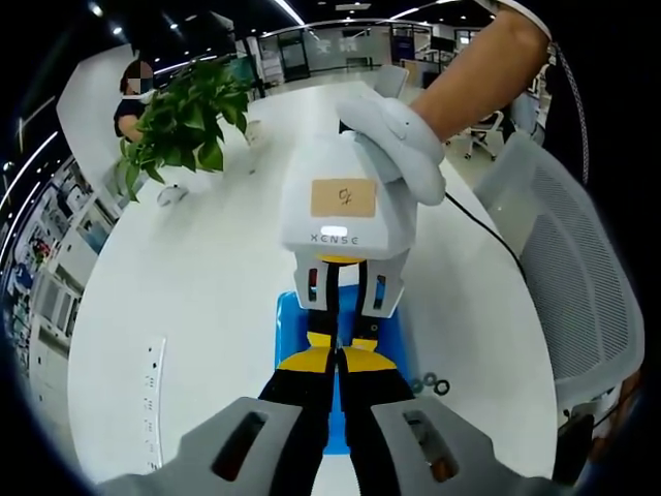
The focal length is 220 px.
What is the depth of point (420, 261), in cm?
29.0
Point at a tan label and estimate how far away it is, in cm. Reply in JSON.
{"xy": [336, 196], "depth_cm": 8.5}
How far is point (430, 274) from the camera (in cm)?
27.6
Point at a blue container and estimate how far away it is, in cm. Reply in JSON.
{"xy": [292, 317], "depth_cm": 23.7}
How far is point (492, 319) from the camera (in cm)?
21.9
